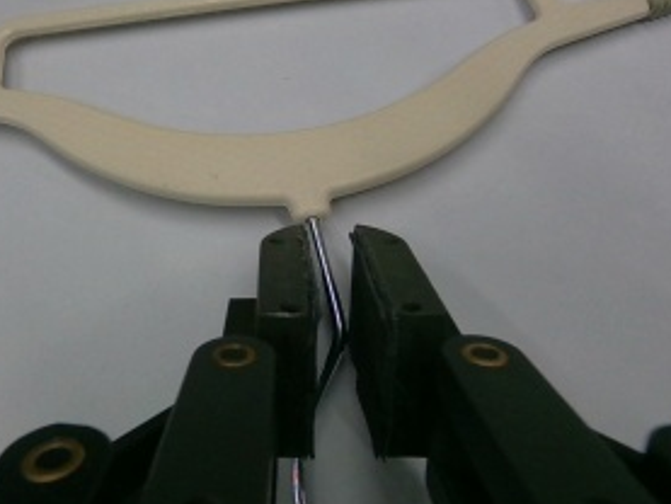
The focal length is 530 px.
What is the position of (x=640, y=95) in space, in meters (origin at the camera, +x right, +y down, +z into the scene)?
(0.076, -0.040, 0.139)

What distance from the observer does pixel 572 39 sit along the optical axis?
145 millimetres

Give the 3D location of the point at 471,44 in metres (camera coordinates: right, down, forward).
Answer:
(0.036, -0.056, 0.144)

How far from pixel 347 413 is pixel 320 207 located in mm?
38

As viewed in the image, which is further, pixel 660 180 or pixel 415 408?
pixel 660 180

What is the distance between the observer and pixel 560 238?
121 millimetres

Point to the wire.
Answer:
(325,265)

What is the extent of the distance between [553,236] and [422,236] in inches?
1.13

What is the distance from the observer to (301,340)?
0.073 metres

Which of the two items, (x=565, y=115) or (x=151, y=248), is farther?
(x=565, y=115)

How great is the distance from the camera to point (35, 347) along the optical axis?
0.338ft

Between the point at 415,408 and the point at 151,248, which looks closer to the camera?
the point at 415,408

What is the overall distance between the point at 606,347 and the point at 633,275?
18mm

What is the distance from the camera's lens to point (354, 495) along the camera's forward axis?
96 millimetres

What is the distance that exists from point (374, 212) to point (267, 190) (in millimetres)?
25

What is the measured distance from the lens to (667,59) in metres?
0.145

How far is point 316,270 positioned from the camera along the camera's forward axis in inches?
3.78

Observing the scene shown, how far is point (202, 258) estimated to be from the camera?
0.114 meters
